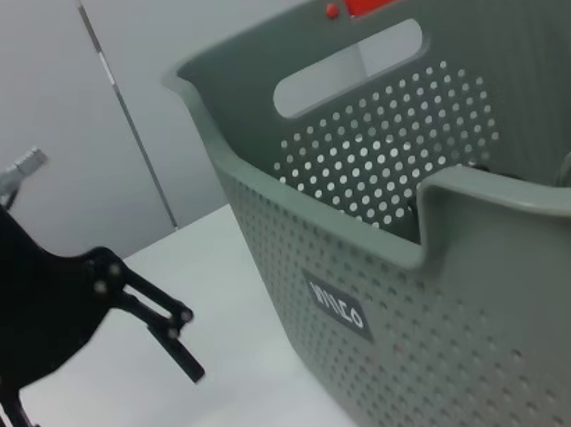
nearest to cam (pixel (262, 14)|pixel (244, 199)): Pixel (244, 199)
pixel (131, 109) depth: 80.4 cm
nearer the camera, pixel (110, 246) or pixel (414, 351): Pixel (414, 351)
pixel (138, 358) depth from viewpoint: 59.5 cm
